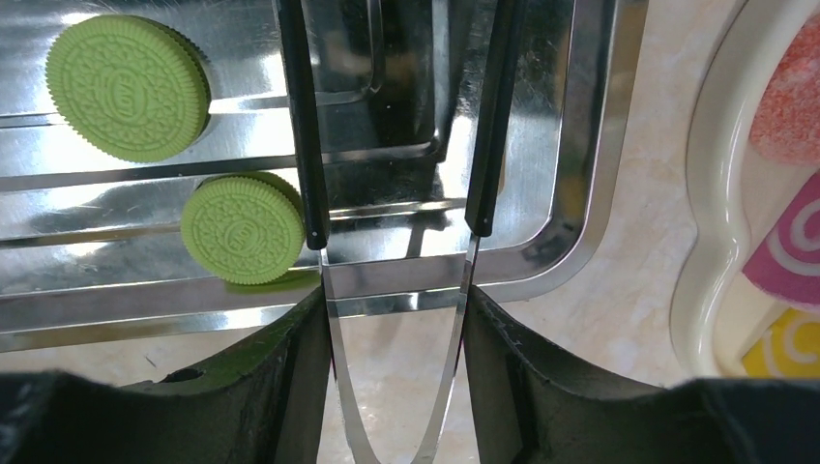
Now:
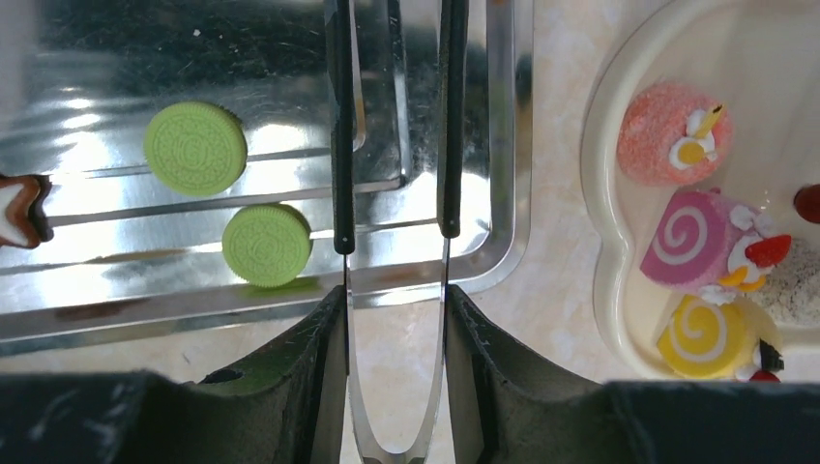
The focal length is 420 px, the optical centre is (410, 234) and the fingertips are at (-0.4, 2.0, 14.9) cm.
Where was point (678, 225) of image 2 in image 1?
[815, 222]
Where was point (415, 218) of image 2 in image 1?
[450, 198]
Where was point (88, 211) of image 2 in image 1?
out of view
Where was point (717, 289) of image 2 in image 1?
out of view
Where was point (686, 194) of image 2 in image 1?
out of view
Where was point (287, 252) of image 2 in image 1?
[272, 241]
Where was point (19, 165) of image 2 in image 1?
out of view
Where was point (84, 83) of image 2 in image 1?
out of view
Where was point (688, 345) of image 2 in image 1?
[789, 369]
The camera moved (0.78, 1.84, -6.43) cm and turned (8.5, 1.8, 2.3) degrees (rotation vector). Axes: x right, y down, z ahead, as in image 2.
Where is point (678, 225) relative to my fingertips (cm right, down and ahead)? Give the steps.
In image 1: (815, 222)
Lens distortion: small
With the camera's turn undone = (815, 222) rotated by (-8.5, -1.8, -2.3) degrees = (792, 268)
Disparity in x = 792 - 678 = 114 px
Pixels from centre = 792 - 410 = 382 px
Depth = (focal length × move right - pixels from centre × move ahead) / disparity = (420 × 0.78 - 382 × (-6.43)) / 114 = (327.6 - (-2456.26)) / 114 = 2783.86 / 114 = 24.4 cm
Right of the camera ≈ 15.7 cm
Down from the camera ≈ -0.5 cm
From the fingertips = (right, down, depth) - fingertips = (15.7, -0.5, 24.4) - (-0.4, 2.0, 14.9) = (16.1, -2.5, 9.5) cm
Between the fingers? no
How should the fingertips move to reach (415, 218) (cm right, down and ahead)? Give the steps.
In image 1: (450, 198)
Lens distortion: small
With the camera's turn undone = (450, 198) rotated by (-8.5, -1.8, -2.3) degrees = (436, 259)
Disparity in y = 259 - 218 = 41 px
Pixels from centre = 259 - 234 = 25 px
Depth = (focal length × move down - pixels from centre × move ahead) / disparity = (420 × 1.84 - 25 × (-6.43)) / 41 = (772.8 - (-160.75)) / 41 = 933.55 / 41 = 22.8 cm
Right of the camera = (x - centre x) × depth / focal length = (415 - 410) × 22.8 / 420 = 0.3 cm
Down from the camera = (y - centre y) × depth / focal length = (218 - 234) × 22.8 / 420 = -0.9 cm
From the fingertips = (right, down, depth) - fingertips = (0.3, -0.9, 22.8) - (-0.4, 2.0, 14.9) = (0.7, -2.9, 7.9) cm
Between the fingers? no
